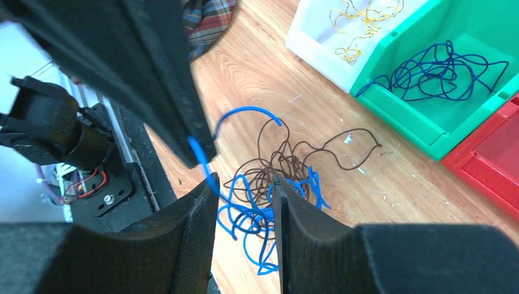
(1) distance left right from fingers to the green bin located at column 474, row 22?
Solution: Right: 26.7 centimetres.
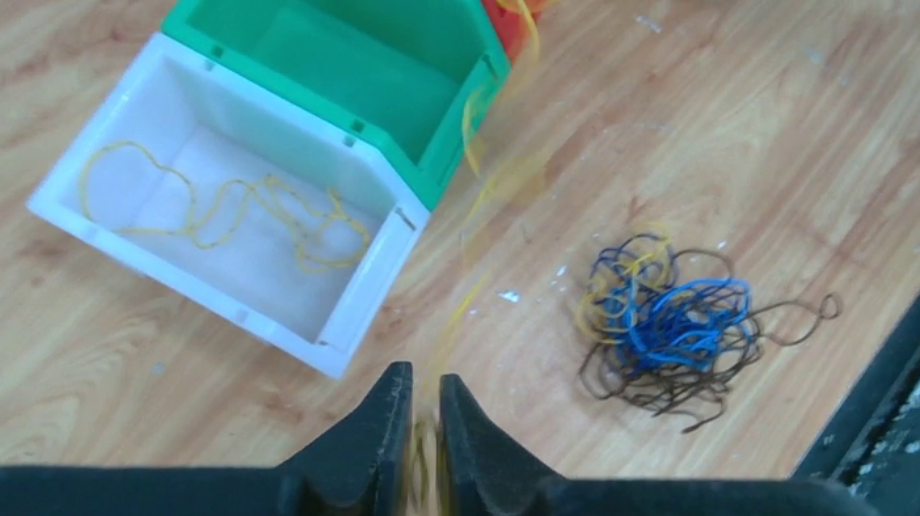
(2) distance left right from fingers to the white bin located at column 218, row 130?
Solution: Left: 14.3 centimetres.
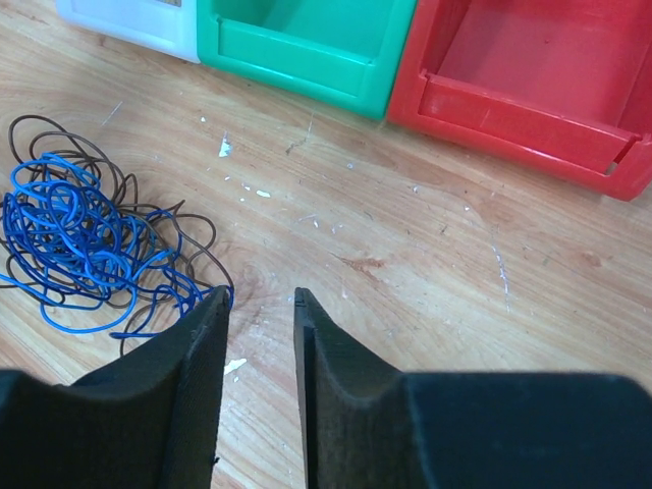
(3) distance left right from fingers to the white bin located at column 156, row 24?
Solution: Left: 7.2 centimetres.
